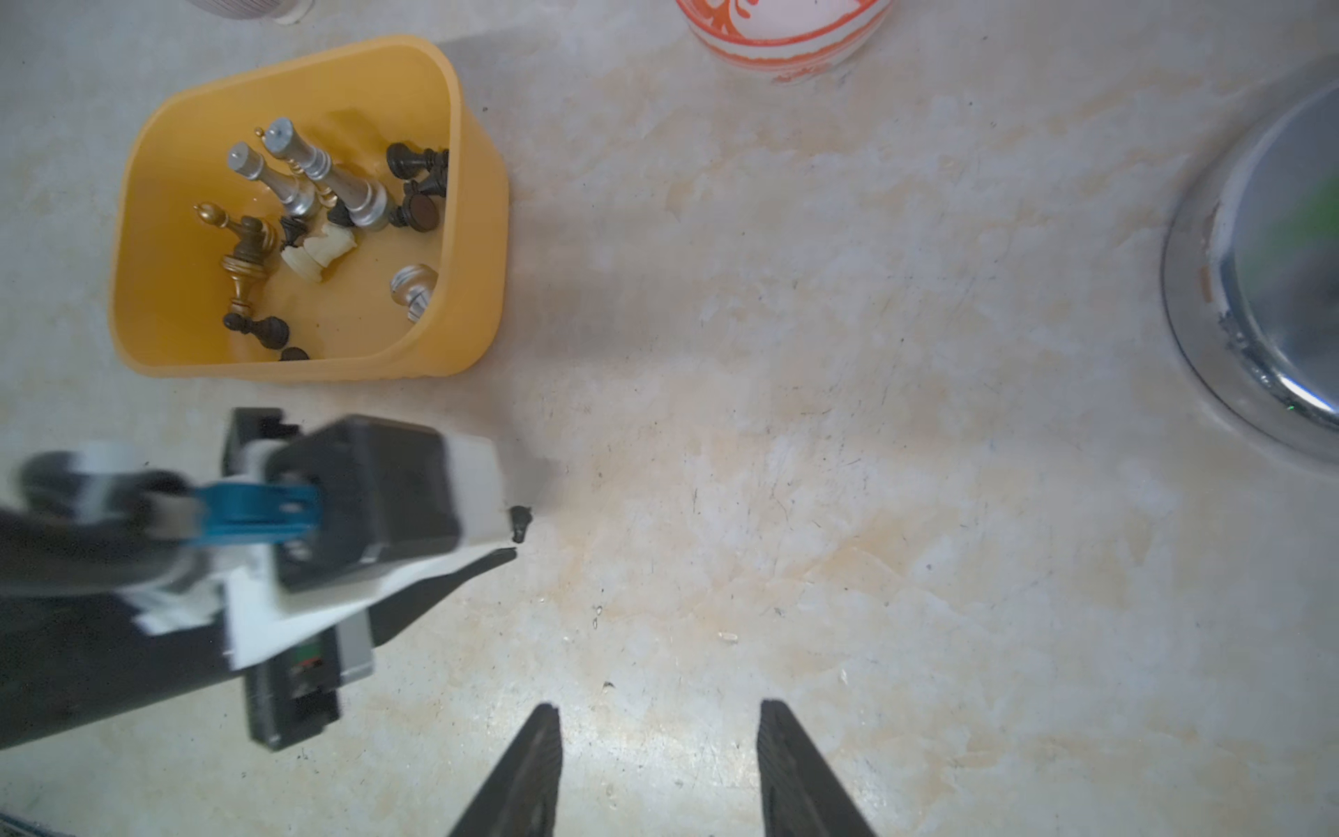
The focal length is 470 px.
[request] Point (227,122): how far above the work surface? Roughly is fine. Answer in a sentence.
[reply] Its height is 47 millimetres.
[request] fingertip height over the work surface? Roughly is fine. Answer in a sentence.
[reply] I'd estimate 149 millimetres.
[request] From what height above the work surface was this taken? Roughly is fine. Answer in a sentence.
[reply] The camera is at 245 millimetres.
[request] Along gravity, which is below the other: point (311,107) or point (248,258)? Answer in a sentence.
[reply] It's point (248,258).
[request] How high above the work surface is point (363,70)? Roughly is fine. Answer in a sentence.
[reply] It's 59 millimetres up.
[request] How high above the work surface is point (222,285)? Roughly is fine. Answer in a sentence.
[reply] Its height is 20 millimetres.
